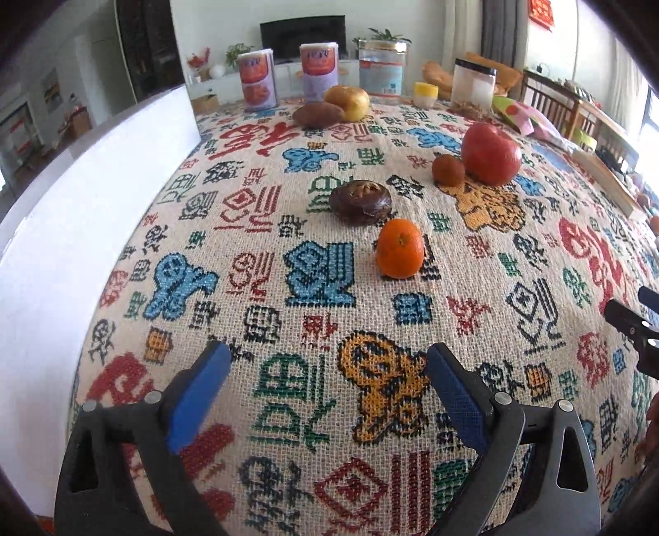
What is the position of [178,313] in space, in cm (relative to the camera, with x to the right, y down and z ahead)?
(-9.2, 2.5, 13.8)

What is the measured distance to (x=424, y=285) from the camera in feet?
0.460

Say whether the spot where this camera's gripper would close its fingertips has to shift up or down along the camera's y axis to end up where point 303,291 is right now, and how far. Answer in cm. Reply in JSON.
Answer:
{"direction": "up", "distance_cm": 2.4}

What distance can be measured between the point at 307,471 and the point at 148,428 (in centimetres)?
7.0

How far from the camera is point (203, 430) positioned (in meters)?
0.097

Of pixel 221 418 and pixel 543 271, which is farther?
pixel 543 271

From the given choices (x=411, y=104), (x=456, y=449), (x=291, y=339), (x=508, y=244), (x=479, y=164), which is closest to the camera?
(x=456, y=449)

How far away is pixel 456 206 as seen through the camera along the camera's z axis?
7.28 inches

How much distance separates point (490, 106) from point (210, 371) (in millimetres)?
558

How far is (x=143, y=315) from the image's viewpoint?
0.137m

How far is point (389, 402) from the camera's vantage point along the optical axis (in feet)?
0.341

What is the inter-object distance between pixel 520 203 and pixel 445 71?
2.071m

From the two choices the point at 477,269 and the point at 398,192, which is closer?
the point at 477,269

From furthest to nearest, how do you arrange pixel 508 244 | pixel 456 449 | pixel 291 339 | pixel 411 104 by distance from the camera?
pixel 411 104
pixel 508 244
pixel 291 339
pixel 456 449

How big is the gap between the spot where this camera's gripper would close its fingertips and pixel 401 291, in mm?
51

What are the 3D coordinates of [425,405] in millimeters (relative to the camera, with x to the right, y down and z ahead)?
(46, 61, 100)

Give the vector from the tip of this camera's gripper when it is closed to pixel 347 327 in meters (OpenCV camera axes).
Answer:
(0.011, -0.007, -0.002)

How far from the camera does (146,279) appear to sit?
15.6 cm

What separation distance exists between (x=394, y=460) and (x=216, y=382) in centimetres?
8.5

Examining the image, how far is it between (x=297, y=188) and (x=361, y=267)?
10.0 centimetres

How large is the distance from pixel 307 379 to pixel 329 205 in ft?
0.419

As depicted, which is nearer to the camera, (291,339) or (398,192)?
(291,339)

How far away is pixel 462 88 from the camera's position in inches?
12.72

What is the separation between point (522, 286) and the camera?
135 mm

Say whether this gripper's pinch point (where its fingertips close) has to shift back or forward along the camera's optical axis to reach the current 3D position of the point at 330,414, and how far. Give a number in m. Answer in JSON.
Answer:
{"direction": "back", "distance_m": 0.028}

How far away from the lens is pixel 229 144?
28.5 cm

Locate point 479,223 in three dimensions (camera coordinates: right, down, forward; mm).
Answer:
(121, -39, 172)
